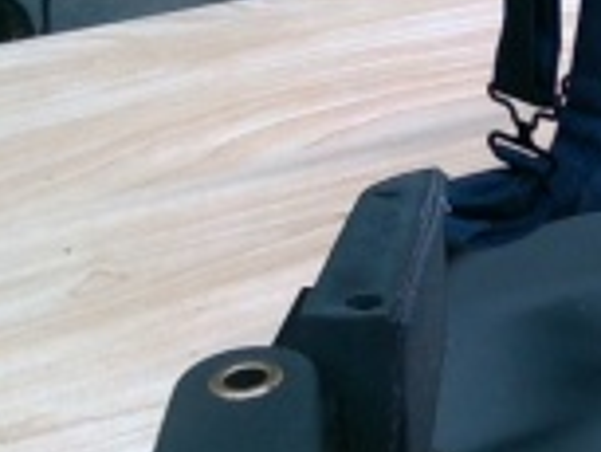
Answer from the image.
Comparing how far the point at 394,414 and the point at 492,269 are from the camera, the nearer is the point at 394,414.
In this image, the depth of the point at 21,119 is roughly 0.438 metres.
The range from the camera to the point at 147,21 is 0.482 metres.
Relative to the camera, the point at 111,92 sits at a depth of 0.444 metres.
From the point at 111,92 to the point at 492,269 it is 0.214 metres.
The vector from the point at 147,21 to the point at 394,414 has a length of 0.435 metres.
